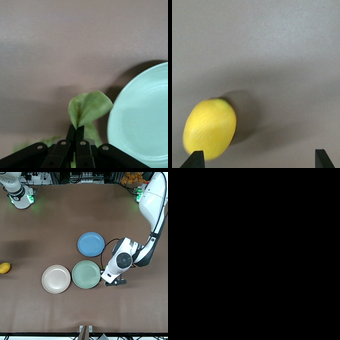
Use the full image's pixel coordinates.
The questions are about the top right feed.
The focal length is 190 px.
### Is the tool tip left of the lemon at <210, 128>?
no

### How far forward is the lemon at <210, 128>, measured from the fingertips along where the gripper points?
6.1 centimeters

